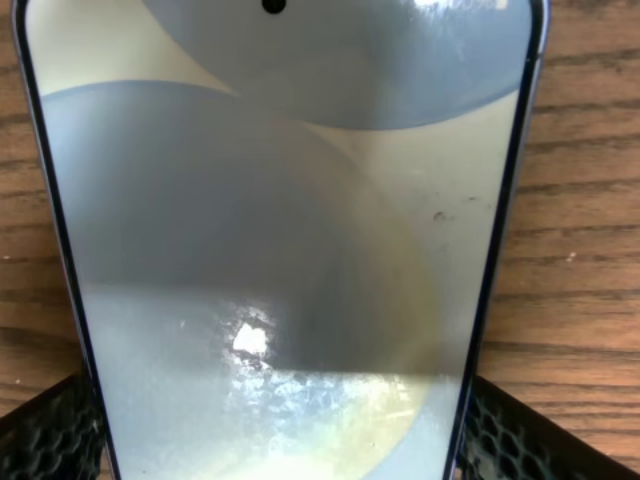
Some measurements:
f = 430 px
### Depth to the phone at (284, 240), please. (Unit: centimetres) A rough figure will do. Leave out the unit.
7

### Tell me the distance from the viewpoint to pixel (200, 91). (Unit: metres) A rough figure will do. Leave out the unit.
0.06

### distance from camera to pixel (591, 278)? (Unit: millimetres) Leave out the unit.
89

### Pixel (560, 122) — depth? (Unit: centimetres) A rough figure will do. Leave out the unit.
8

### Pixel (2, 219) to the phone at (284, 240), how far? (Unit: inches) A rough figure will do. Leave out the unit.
2

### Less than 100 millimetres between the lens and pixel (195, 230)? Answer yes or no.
Yes

